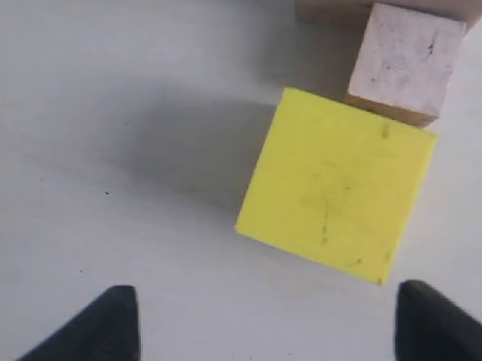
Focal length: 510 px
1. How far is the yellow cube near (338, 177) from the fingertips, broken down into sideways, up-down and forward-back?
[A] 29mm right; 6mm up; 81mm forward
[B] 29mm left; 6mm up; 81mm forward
A
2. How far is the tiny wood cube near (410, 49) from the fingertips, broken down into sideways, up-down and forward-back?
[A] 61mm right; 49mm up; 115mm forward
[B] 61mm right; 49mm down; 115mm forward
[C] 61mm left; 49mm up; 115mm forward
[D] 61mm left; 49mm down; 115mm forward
A
